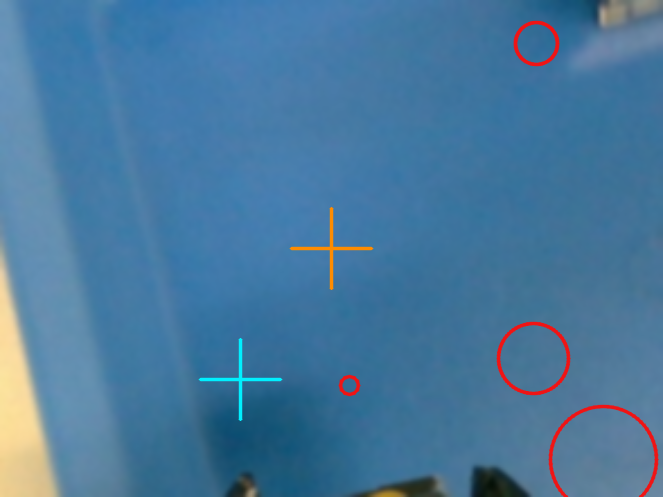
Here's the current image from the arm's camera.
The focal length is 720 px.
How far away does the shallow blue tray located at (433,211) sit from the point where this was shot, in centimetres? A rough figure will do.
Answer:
17 cm
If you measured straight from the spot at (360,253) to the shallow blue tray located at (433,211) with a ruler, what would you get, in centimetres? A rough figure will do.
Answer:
2 cm
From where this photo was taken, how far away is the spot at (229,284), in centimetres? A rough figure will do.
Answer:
16 cm
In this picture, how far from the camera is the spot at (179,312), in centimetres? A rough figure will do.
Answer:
16 cm
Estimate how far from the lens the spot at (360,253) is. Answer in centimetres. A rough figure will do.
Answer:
17 cm
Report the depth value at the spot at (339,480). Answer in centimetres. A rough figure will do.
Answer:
15 cm
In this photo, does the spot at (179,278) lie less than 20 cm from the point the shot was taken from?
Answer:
yes
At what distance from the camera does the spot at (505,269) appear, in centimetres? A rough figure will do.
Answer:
17 cm
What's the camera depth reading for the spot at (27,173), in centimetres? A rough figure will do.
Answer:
16 cm
